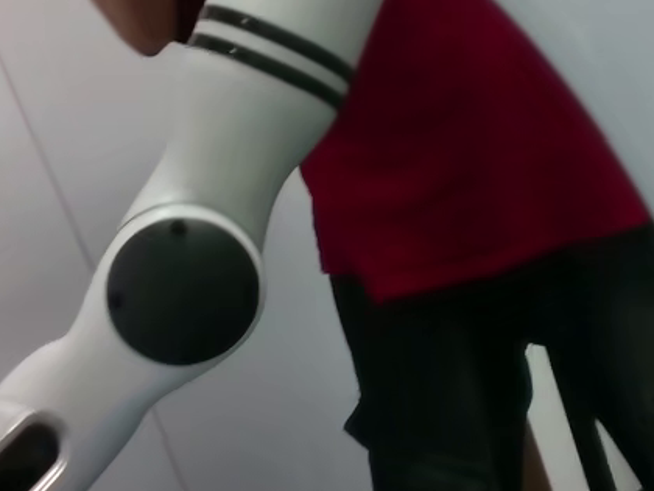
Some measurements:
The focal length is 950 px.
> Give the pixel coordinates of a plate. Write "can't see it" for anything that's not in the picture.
can't see it
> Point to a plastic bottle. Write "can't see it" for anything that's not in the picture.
can't see it
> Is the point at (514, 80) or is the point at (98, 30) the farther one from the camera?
the point at (98, 30)
